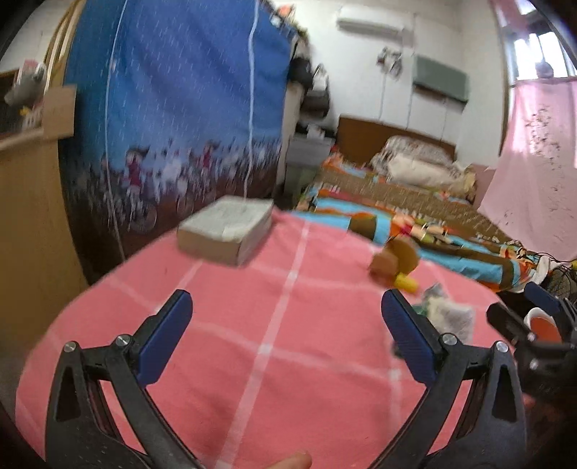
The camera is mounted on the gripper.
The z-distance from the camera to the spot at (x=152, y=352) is 61 mm.
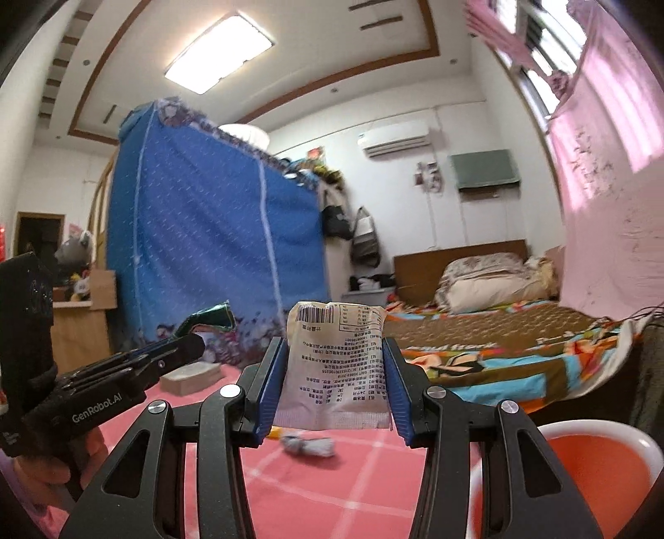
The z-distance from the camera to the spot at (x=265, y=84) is 2500 mm.
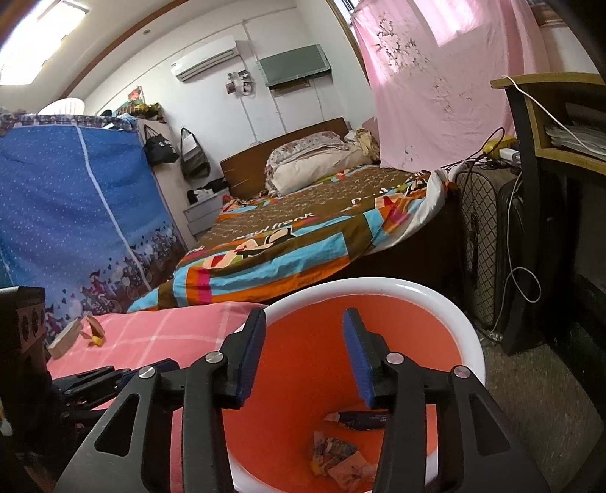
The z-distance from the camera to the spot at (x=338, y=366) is 331 mm.
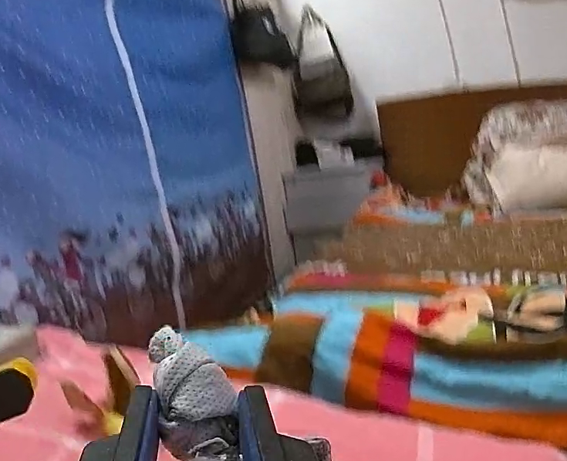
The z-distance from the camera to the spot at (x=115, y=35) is 1214 mm.
